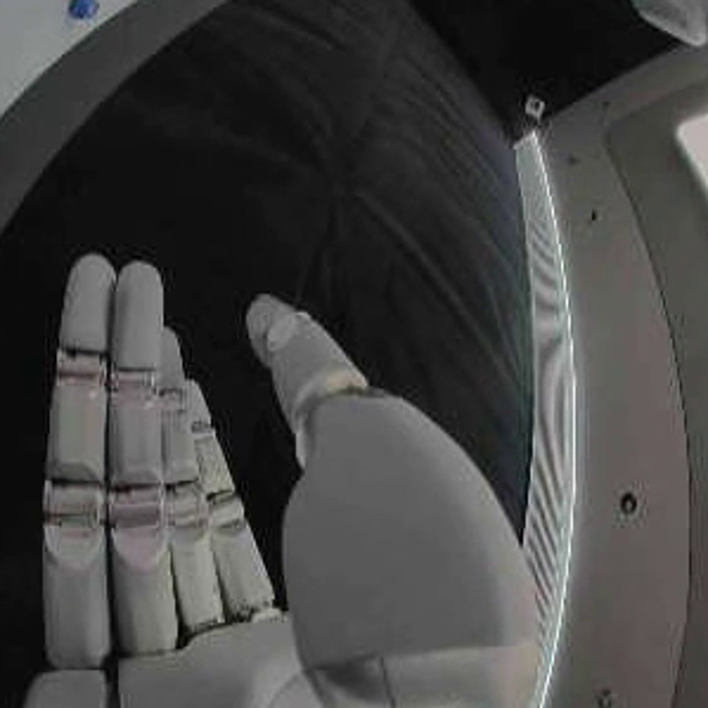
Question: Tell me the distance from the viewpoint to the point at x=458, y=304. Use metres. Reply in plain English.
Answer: 1.36 m.

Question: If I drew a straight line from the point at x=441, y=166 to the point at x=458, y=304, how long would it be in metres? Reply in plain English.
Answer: Best guess: 0.63 m.

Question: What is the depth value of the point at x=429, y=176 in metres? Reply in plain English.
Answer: 1.46 m or so.

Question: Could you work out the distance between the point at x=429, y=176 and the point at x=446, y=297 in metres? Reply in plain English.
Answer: ~0.50 m

